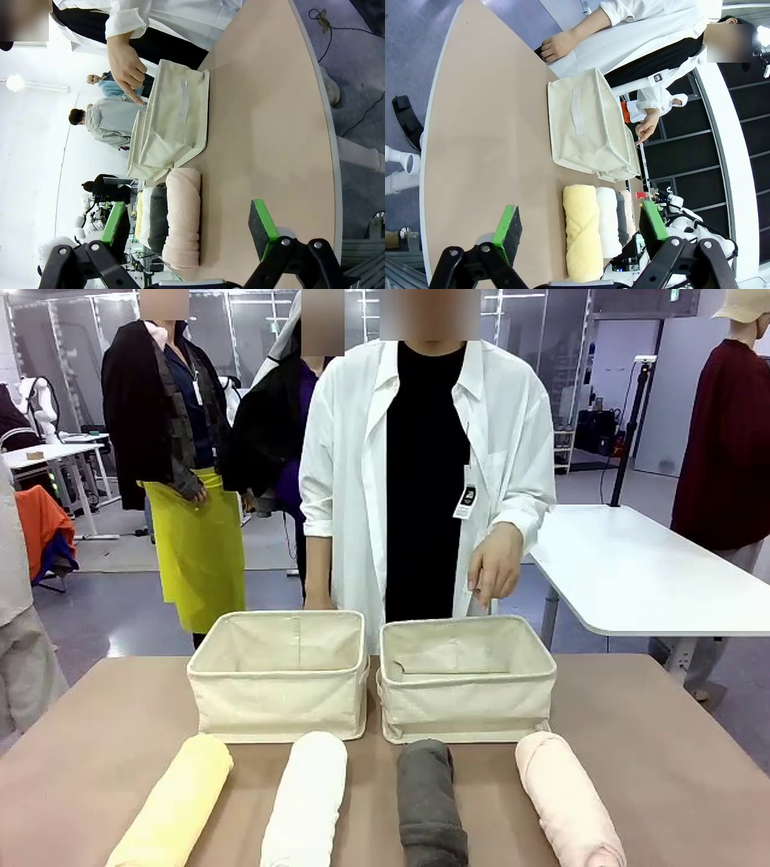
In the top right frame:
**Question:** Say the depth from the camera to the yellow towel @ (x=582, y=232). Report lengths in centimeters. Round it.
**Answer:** 44 centimeters

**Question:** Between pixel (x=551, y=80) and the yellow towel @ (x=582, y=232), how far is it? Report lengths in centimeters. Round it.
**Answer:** 40 centimeters

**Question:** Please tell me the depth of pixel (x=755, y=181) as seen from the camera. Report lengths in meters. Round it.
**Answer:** 3.01 meters

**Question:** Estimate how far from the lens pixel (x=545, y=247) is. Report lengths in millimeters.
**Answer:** 380 millimeters

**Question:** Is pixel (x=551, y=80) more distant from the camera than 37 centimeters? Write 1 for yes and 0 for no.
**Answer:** 1

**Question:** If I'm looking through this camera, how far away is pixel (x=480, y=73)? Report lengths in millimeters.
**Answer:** 318 millimeters

